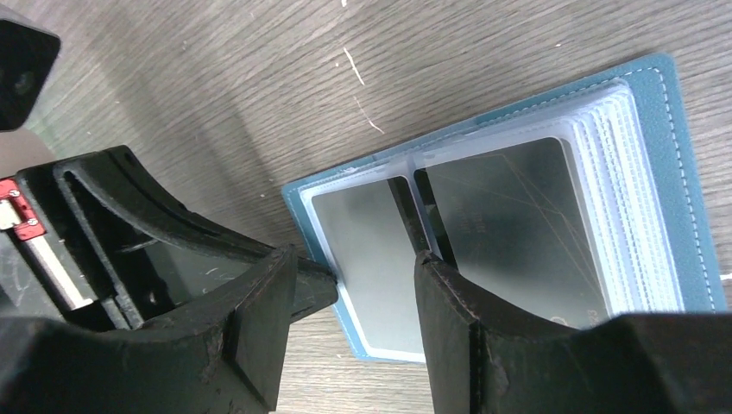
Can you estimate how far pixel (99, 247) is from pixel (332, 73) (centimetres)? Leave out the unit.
11.3

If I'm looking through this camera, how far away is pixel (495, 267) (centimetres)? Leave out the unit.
13.2

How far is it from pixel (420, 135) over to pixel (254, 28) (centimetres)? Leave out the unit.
9.2

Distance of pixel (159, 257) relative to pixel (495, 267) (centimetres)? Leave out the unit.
13.2

